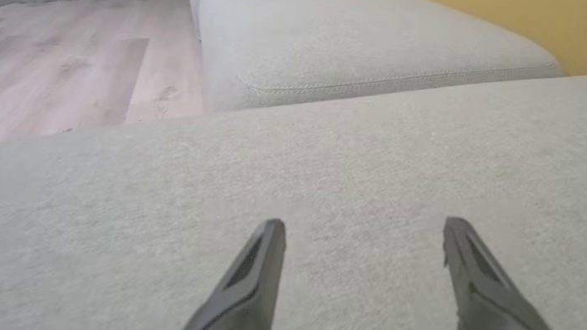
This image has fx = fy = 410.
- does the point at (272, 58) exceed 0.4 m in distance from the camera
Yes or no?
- yes
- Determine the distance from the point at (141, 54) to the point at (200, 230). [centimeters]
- 190.7 cm
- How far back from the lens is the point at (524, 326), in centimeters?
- 6.5 cm
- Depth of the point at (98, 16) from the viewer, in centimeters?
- 271.2 cm
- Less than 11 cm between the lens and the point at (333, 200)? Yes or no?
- no
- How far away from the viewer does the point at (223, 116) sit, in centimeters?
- 36.0 cm
